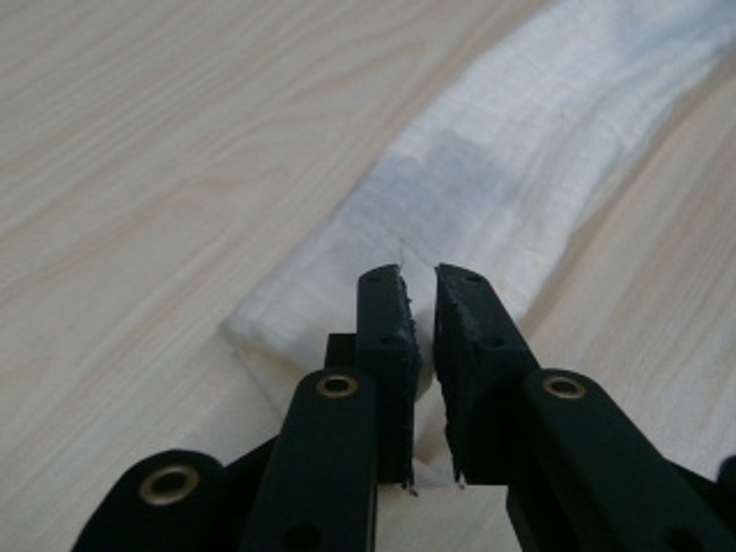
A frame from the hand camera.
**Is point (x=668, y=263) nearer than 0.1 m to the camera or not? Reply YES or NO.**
NO

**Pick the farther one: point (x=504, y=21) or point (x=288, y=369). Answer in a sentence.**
In this photo, of point (x=504, y=21) and point (x=288, y=369), the more distant one is point (x=504, y=21).

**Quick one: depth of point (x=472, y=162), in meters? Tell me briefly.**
Judging by eye, point (x=472, y=162) is 0.192 m from the camera.

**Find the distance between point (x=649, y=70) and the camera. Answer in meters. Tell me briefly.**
Along the camera's viewing axis, point (x=649, y=70) is 0.213 m out.

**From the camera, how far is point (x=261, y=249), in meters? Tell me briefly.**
Looking through the camera, point (x=261, y=249) is about 0.178 m away.

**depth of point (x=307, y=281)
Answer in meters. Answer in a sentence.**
The distance between the camera and point (x=307, y=281) comes out to 0.170 m.

